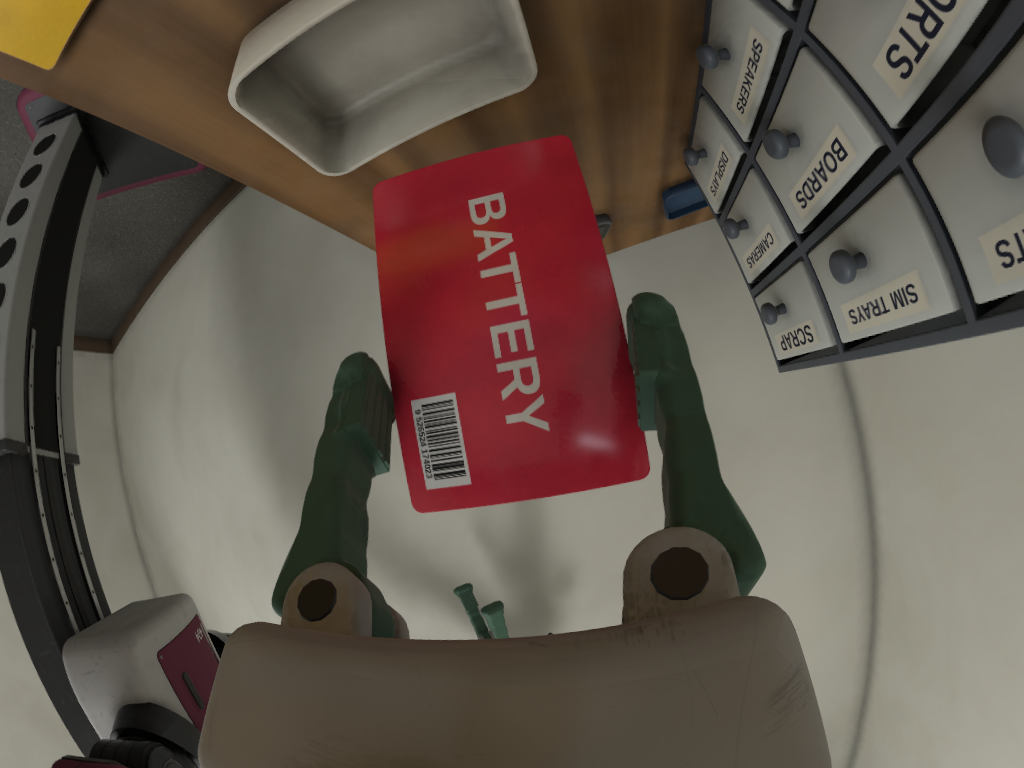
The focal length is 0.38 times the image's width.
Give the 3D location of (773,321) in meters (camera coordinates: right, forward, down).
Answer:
(0.181, 0.225, -0.043)

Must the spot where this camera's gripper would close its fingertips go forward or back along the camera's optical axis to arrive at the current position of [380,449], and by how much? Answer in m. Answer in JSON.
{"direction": "back", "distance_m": 0.023}

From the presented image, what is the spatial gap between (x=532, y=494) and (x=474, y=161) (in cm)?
13.3

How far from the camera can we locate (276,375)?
2.583ft

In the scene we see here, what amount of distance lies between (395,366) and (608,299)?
8.2 centimetres

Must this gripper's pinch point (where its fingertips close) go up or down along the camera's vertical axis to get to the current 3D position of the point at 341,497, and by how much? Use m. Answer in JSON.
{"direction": "down", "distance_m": 0.037}

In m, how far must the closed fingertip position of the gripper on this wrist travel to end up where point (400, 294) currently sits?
0.048

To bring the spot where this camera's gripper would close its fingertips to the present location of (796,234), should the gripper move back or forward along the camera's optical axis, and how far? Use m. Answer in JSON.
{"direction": "forward", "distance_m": 0.040}

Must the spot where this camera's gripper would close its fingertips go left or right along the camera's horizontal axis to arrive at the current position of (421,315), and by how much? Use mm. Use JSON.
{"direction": "left", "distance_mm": 30}

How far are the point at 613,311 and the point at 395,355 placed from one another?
0.267 feet

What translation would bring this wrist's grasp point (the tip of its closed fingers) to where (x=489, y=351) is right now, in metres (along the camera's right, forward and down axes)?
(-0.005, 0.001, -0.002)

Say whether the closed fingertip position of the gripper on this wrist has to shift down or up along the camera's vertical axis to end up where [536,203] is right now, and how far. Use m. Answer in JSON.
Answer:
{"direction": "up", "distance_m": 0.060}

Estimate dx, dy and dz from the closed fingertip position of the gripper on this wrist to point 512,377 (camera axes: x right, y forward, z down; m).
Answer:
(0.004, 0.000, 0.007)

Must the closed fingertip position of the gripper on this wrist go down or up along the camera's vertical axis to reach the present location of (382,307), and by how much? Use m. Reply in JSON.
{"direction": "up", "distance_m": 0.020}

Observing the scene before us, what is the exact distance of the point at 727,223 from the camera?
23.3 centimetres

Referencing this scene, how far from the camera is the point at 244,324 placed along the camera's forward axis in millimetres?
837

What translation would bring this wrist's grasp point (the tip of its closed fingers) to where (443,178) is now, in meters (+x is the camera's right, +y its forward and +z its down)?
(-0.025, 0.009, -0.076)

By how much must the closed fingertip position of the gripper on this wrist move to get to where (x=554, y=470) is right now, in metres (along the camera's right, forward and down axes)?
(0.018, -0.004, 0.039)

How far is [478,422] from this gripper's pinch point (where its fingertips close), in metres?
0.024

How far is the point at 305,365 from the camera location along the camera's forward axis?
758 millimetres
